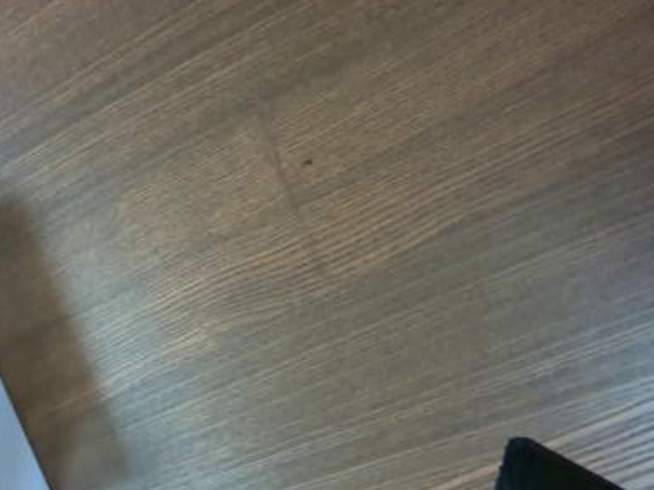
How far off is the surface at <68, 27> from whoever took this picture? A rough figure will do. 12 in
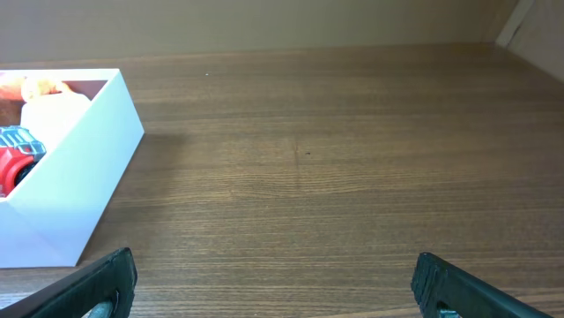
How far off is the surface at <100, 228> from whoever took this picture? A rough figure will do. 11 in
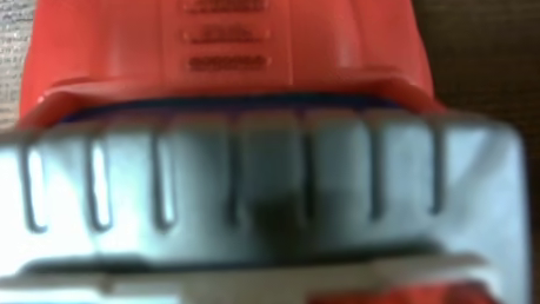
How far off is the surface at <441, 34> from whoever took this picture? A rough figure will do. 4 in
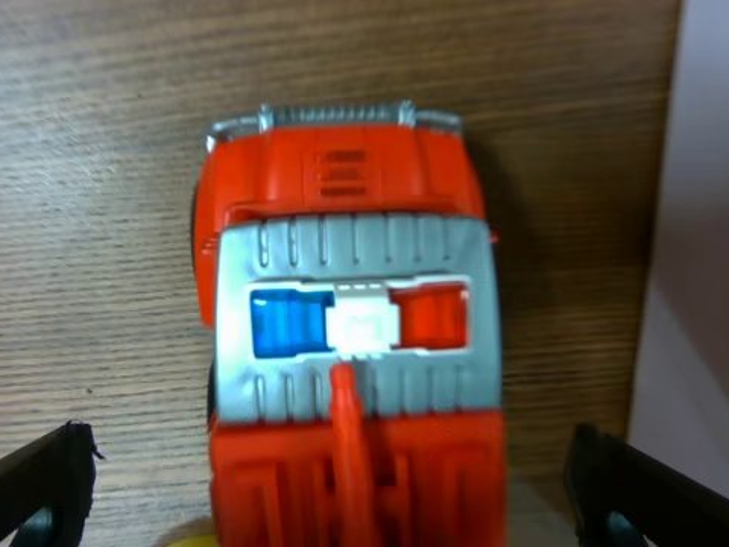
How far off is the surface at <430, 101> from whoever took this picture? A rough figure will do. 5 in
